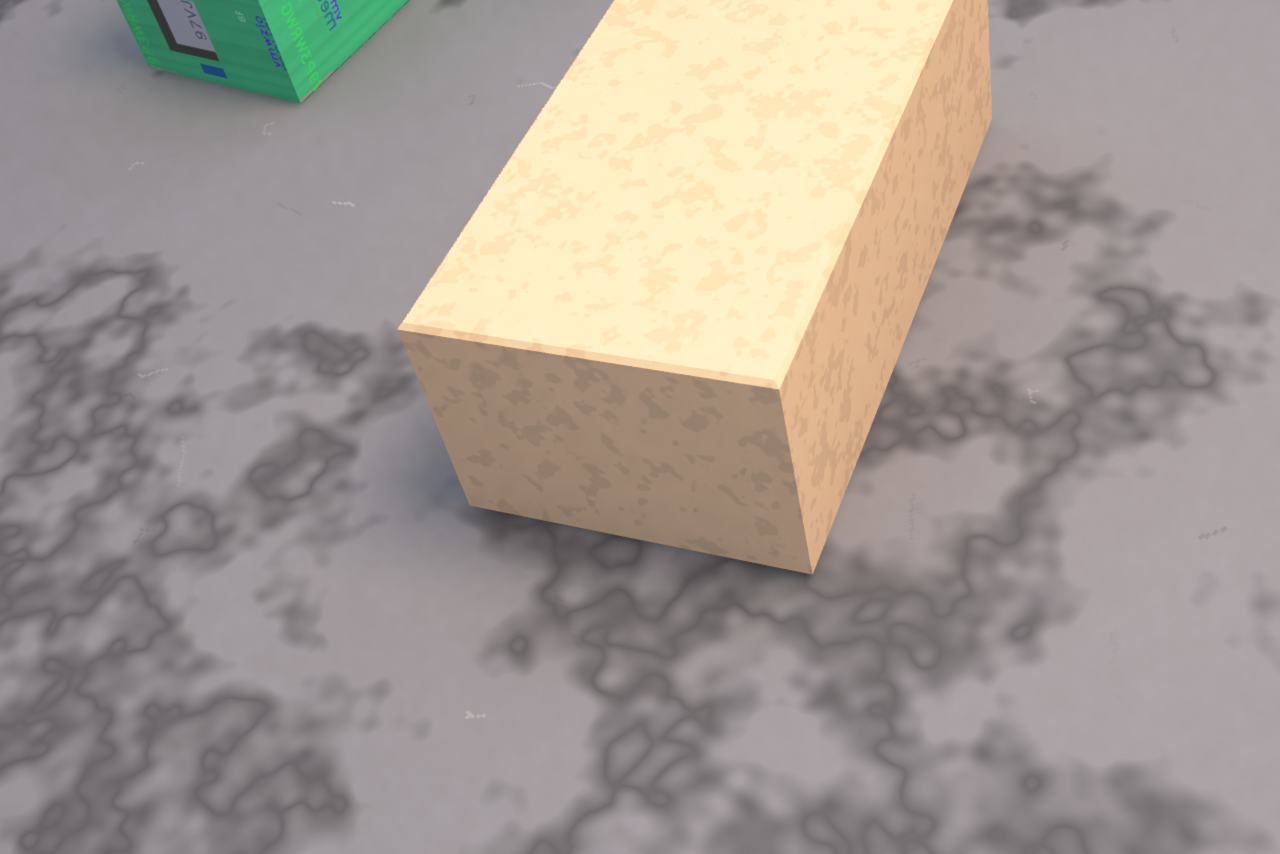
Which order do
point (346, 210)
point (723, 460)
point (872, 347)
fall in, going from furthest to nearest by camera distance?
1. point (346, 210)
2. point (872, 347)
3. point (723, 460)

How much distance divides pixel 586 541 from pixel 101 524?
3.42 inches

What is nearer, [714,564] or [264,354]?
[714,564]

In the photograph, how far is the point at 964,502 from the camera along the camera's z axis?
0.247 metres

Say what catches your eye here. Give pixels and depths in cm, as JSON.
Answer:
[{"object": "box", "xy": [705, 268], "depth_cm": 23.1}]

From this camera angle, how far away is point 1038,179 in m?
0.294

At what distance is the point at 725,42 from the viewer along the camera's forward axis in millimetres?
268

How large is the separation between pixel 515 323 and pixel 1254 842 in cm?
11.9

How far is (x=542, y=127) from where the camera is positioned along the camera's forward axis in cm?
26.1

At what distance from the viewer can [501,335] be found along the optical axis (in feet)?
0.753

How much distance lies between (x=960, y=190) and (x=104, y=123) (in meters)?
0.194

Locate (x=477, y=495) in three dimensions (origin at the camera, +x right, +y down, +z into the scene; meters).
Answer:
(-0.026, 0.011, 0.261)

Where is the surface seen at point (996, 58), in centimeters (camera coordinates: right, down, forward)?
(7.0, -7.2, 32.0)

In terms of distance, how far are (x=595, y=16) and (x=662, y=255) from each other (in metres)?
0.139

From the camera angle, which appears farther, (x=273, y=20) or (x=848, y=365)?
(x=273, y=20)

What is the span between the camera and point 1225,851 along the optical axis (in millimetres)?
202

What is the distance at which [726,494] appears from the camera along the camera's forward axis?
0.235m

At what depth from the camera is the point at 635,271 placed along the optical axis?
23.3cm
